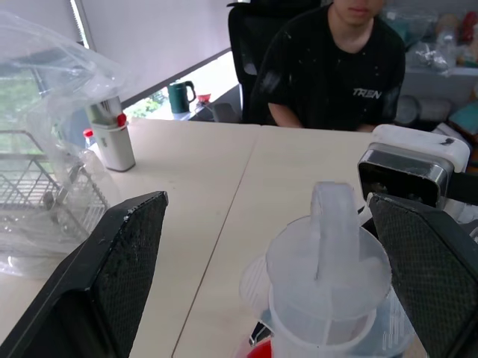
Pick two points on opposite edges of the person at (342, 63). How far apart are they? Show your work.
Actual size ≈ 43.7 cm
Edge pixels: (263, 60), (405, 67)
Apparent size = √((405 − 263)² + (67 − 60)²) = 142 px
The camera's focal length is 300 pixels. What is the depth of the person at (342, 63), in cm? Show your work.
Distance from the camera = focal length × actual size ÷ apparent size = 300 × 43.7 ÷ 142 = 92.3 cm
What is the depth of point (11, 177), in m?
0.30
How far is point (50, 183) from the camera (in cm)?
31.6
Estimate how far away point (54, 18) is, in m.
0.80
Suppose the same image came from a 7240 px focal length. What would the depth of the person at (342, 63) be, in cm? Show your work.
Distance from the camera = focal length × actual size ÷ apparent size = 7240 × 43.7 ÷ 142 = 2228.1 cm
